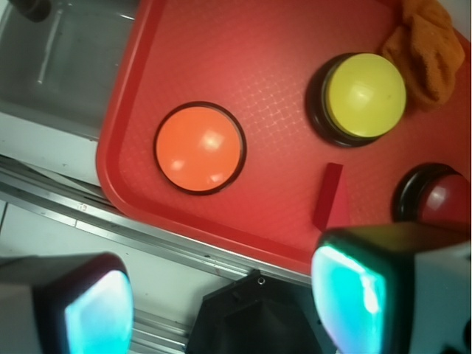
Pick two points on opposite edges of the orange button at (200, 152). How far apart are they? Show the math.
Physical size ≈ 7.6 cm
Edges: (200, 102), (200, 193)
Size in the image = 193 − 102 = 91 px
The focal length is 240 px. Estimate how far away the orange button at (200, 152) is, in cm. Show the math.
Depth = focal length × physical size / size in the image = 240 × 7.6 / 91 = 20.0 cm
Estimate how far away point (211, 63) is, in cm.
22.3
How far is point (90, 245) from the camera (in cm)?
24.3
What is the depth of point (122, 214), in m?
0.228
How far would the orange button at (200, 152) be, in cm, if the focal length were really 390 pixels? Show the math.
Depth = focal length × physical size / size in the image = 390 × 7.6 / 91 = 32.6 cm
